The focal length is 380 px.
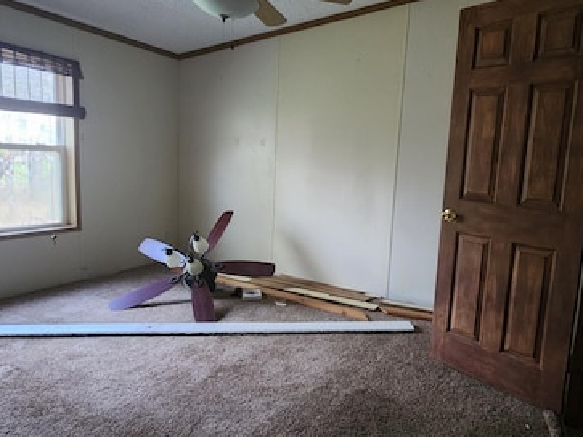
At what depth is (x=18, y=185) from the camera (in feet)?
12.6

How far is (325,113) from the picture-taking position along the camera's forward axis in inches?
140

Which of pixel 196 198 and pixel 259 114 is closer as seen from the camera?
pixel 259 114

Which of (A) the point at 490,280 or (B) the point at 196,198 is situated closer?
(A) the point at 490,280

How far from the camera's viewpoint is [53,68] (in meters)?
3.79

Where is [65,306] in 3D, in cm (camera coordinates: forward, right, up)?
(350, -178, -71)

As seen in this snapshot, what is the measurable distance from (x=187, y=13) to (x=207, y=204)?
80.5 inches

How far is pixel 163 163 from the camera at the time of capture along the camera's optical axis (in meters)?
4.83

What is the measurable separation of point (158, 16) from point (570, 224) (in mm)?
3654

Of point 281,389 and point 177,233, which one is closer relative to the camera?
point 281,389

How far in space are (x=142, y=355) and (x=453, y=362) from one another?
75.2 inches

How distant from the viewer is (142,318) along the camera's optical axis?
3.19m

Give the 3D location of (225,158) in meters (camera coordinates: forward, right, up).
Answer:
(4.48, -0.68, 0.68)

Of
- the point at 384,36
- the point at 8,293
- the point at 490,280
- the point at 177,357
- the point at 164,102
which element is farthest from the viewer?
the point at 164,102

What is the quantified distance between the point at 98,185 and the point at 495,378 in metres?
4.00

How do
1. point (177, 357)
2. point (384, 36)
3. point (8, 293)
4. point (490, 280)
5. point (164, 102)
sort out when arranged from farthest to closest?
point (164, 102)
point (8, 293)
point (384, 36)
point (177, 357)
point (490, 280)

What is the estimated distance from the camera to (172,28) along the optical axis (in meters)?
3.89

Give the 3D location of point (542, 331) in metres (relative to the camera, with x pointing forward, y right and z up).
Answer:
(1.76, 1.27, -0.57)

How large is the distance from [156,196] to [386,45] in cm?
314

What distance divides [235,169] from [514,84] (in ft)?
10.3

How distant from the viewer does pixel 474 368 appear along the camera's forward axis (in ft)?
6.79

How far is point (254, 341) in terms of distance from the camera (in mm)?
2726

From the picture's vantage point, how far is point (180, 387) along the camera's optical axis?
86.4 inches
